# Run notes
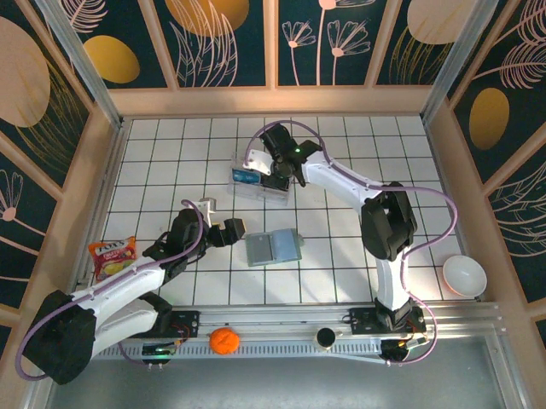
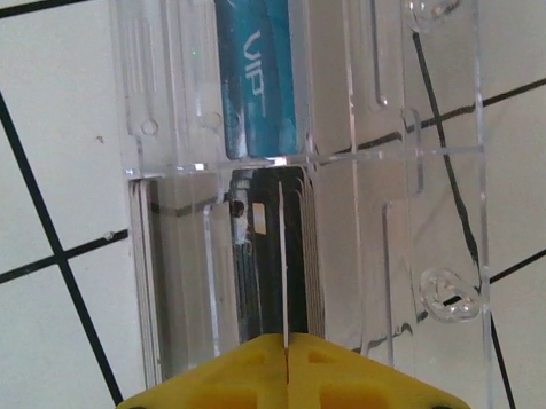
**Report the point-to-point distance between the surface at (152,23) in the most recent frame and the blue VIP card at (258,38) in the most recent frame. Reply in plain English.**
Somewhere around 6.7 centimeters.

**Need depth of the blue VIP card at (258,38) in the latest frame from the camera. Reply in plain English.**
Around 15.2 centimeters.

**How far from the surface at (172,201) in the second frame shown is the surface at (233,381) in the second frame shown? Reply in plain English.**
I get 13.8 centimeters.

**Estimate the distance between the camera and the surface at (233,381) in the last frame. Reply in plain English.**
That's 7.2 centimeters.

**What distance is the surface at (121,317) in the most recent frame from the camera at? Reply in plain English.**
Maybe 19.9 centimeters.

